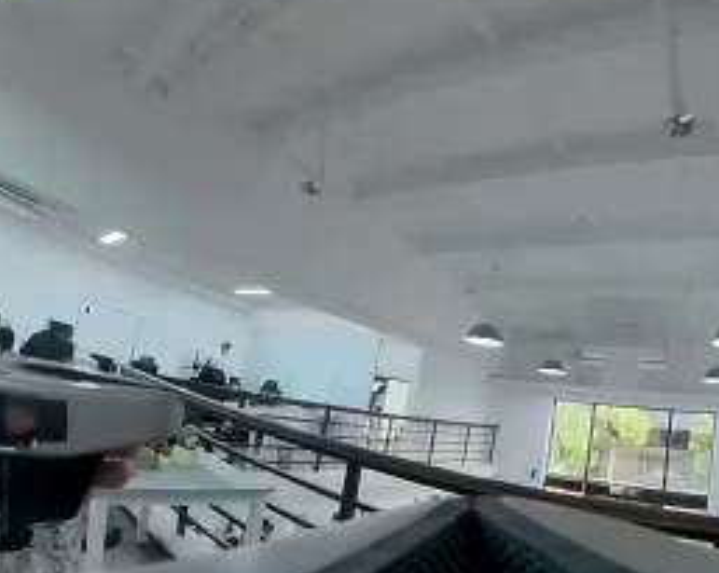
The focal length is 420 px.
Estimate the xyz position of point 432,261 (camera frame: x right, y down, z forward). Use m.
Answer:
(1.086, -0.382, 6.349)

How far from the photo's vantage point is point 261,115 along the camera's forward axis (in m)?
4.150

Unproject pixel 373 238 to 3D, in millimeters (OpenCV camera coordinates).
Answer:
(177, -646, 5798)

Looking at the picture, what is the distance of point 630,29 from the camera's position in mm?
1990

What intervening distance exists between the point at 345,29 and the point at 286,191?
2451 millimetres

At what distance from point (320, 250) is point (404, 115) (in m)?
2.255

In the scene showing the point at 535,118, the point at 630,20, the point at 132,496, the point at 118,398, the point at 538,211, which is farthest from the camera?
the point at 538,211

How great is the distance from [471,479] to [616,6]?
2737mm

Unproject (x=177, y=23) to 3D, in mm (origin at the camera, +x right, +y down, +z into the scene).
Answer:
(-1429, -1893, 2878)

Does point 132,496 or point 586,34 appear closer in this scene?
point 132,496

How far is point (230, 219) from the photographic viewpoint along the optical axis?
490.8cm

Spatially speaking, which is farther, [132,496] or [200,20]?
[200,20]

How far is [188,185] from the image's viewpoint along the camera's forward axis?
4.586 m

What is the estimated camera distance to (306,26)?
286.8 centimetres

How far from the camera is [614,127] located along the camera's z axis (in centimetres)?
298.9

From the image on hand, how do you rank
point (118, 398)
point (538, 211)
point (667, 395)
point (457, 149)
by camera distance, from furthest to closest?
point (667, 395)
point (538, 211)
point (457, 149)
point (118, 398)

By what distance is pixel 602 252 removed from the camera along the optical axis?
16.227 feet

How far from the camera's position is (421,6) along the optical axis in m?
2.469

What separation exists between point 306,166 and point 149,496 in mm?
4022

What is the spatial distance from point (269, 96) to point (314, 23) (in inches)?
43.75

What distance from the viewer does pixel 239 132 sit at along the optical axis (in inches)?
178.66

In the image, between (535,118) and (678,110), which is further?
(535,118)

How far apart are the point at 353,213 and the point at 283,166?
1.135m
